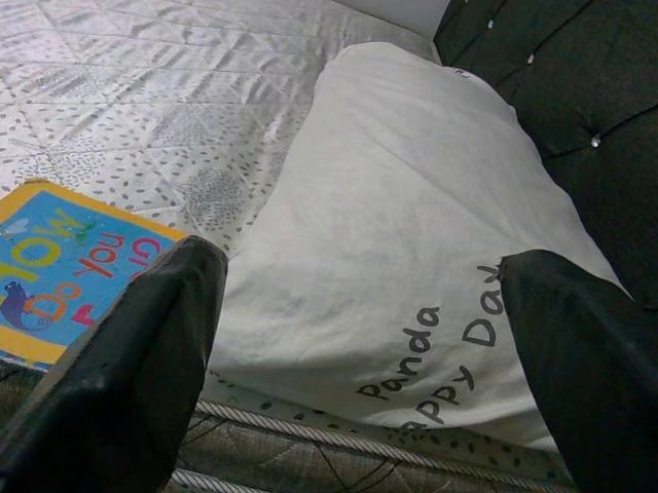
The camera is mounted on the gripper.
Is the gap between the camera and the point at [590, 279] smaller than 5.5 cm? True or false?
false
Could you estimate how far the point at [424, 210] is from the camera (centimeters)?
32 cm
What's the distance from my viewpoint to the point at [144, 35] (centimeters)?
71 cm
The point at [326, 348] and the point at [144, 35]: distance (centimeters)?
68 cm
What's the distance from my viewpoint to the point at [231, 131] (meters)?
0.59 m
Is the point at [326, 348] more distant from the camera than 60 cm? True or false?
false
